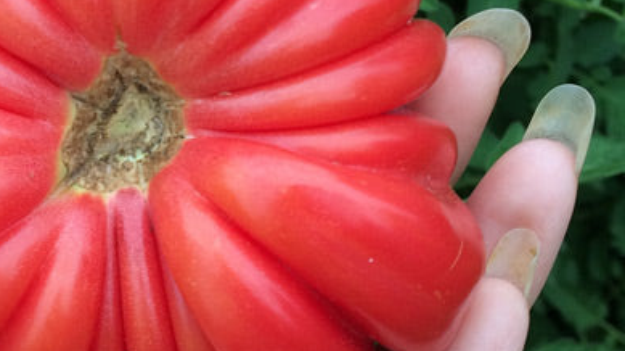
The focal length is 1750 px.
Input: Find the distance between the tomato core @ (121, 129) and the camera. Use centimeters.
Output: 27.0 centimetres.
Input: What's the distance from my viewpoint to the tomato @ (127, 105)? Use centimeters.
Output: 27.1 centimetres.
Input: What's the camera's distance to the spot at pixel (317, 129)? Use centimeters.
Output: 26.3 centimetres.
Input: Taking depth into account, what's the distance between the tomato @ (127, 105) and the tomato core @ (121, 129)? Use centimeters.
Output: 0.4 centimetres.
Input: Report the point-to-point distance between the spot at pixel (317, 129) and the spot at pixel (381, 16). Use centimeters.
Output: 2.0 centimetres.
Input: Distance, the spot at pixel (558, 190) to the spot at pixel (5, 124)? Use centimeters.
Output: 9.8 centimetres.
